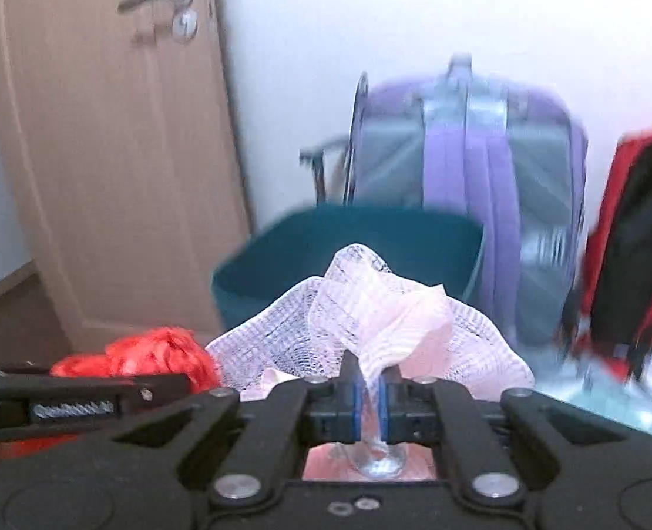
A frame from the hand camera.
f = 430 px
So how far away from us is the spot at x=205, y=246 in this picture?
945 mm

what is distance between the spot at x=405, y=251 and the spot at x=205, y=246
567 mm

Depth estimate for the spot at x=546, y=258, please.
530 mm

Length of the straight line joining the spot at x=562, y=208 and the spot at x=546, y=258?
73 mm

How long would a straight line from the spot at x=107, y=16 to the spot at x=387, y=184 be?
700 mm

